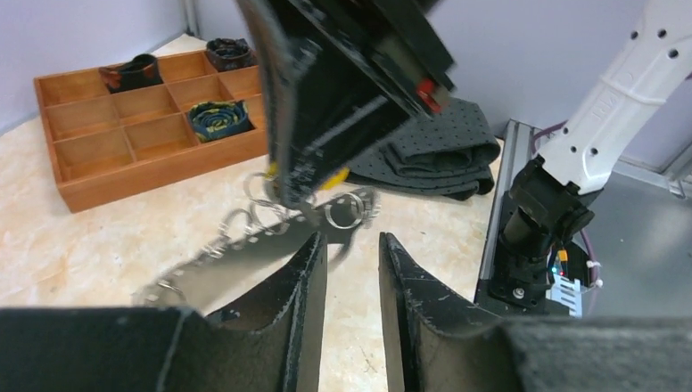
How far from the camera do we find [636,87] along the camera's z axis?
0.334m

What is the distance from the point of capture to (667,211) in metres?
0.616

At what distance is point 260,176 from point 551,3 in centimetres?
52.1

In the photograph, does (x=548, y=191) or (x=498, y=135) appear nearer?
(x=548, y=191)

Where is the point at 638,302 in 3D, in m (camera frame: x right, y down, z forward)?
(0.380, 0.138, 0.488)

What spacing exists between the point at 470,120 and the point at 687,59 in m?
0.317

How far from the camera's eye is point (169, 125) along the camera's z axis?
57.8 centimetres

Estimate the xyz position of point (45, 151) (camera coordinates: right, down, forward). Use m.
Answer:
(-0.435, -0.064, 0.559)

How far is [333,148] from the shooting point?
18.2 cm

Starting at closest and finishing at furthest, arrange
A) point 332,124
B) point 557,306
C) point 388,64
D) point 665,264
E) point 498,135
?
point 388,64
point 332,124
point 557,306
point 665,264
point 498,135

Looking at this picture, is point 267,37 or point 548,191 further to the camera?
point 548,191

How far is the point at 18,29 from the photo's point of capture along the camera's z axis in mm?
564

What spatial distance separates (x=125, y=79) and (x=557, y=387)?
0.689 m

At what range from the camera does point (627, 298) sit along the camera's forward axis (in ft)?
1.610

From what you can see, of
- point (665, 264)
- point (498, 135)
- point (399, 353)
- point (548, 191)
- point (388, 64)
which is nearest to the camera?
point (399, 353)

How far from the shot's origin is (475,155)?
59.7 centimetres

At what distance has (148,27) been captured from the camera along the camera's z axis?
30.44 inches

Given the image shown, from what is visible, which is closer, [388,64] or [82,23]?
[388,64]

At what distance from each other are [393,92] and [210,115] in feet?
1.576

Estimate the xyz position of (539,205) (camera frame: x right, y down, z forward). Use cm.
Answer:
(21.8, 1.0, 42.7)

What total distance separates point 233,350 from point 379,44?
116mm

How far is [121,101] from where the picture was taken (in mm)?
596

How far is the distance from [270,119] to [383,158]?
1.476 feet
